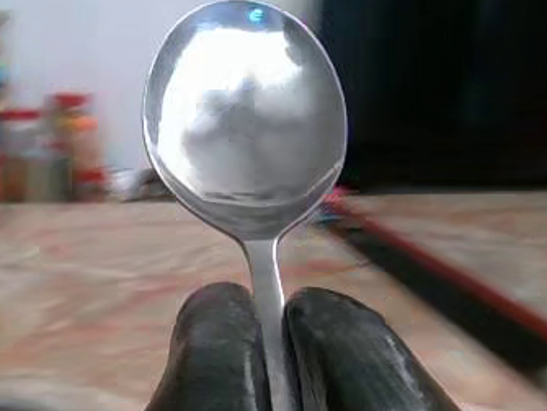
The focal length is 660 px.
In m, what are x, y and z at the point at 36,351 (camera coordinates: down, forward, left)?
(0.110, 0.472, 0.179)

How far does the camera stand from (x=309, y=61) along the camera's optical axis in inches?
5.08

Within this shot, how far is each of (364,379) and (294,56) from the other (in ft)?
0.241

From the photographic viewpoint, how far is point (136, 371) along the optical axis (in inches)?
17.87

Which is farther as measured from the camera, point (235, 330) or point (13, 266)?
point (13, 266)

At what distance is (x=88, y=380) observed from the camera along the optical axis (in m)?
0.434

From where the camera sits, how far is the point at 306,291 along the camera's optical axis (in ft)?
0.338

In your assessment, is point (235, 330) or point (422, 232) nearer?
point (235, 330)

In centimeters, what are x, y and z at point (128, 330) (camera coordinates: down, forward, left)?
(10.4, 52.6, 12.0)

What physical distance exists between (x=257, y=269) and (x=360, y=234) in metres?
0.907

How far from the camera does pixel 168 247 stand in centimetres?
79.4

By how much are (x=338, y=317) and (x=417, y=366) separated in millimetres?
11

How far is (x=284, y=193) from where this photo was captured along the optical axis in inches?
5.15

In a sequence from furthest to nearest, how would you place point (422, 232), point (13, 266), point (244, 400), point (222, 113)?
point (422, 232)
point (13, 266)
point (222, 113)
point (244, 400)

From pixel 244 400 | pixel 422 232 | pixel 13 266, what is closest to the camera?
pixel 244 400

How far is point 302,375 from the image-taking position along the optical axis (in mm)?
75

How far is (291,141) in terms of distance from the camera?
0.422ft

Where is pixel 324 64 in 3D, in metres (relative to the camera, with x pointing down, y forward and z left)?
(-0.027, 0.131, -0.009)

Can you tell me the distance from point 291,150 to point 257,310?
41 millimetres

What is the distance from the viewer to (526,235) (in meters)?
0.959

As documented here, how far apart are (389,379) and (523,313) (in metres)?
0.621

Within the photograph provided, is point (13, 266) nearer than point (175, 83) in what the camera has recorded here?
No

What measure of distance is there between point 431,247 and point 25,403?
2.164ft
